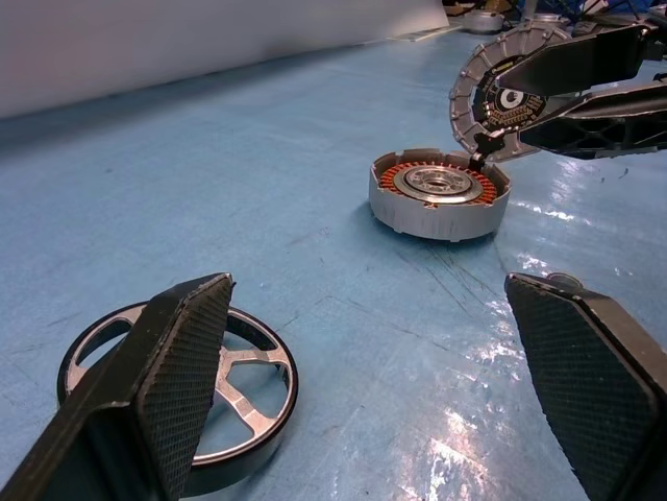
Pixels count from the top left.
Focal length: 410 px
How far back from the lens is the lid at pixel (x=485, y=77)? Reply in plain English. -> 11 inches, roughly.
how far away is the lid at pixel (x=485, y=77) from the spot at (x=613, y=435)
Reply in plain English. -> I get 11 inches.
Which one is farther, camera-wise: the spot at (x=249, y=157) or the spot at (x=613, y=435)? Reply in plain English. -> The spot at (x=249, y=157), I'd say.
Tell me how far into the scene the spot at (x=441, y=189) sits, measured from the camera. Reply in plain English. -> About 11 inches.
